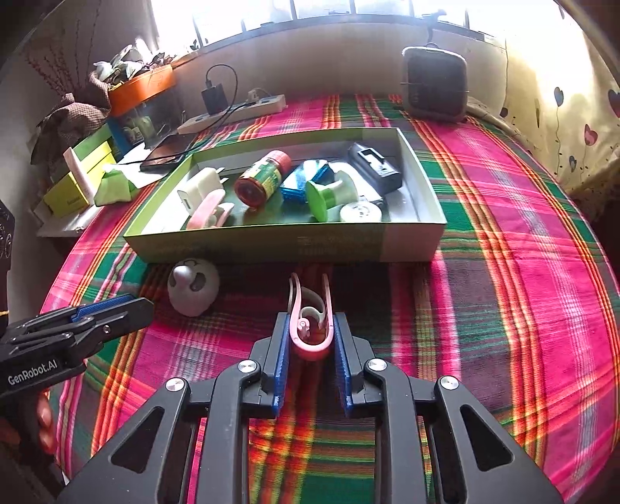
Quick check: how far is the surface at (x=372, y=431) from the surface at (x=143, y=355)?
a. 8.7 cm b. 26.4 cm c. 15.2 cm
c
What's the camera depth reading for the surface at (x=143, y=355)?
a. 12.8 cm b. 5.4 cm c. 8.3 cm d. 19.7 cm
a
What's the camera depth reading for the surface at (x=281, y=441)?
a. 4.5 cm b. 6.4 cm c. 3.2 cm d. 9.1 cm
d
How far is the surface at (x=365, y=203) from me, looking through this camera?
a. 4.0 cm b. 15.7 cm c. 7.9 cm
b
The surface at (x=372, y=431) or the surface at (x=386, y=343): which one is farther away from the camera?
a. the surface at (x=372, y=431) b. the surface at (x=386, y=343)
b
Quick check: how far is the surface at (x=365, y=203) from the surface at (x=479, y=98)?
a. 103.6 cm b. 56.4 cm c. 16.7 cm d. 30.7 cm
b
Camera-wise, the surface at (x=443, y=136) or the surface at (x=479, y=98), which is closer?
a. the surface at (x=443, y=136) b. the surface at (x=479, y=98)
a
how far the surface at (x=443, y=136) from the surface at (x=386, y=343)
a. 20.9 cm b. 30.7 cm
b
